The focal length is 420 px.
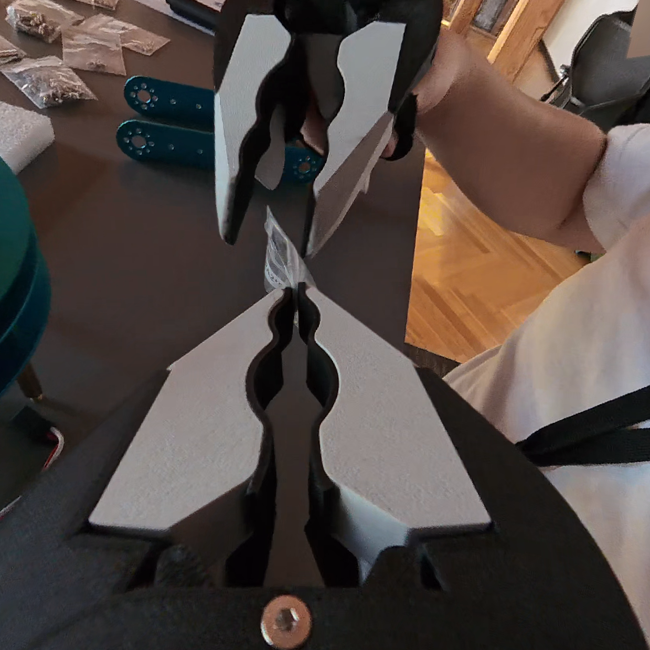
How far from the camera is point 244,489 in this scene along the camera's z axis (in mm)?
69

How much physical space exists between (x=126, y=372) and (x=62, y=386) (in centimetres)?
2.4

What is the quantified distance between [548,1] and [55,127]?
2.825m

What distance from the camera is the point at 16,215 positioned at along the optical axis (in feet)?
0.367

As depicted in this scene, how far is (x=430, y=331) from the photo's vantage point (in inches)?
75.78

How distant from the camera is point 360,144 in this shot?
165 mm

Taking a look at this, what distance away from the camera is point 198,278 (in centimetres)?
21.6

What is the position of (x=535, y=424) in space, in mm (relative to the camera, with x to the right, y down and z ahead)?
(112, 53, 235)

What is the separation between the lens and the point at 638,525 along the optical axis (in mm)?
182

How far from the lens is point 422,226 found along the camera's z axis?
2.416 m

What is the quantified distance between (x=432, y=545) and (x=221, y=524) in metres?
0.033

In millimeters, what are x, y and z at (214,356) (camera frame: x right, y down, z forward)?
(-27, 7, 99)

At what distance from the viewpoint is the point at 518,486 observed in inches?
2.83

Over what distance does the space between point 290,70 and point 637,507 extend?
23.7 centimetres

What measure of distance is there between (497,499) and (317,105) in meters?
0.205

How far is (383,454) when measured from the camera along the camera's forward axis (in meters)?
0.076

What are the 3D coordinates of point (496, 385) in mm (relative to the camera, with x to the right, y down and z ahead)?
(106, 38, 274)

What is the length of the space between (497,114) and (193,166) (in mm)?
217
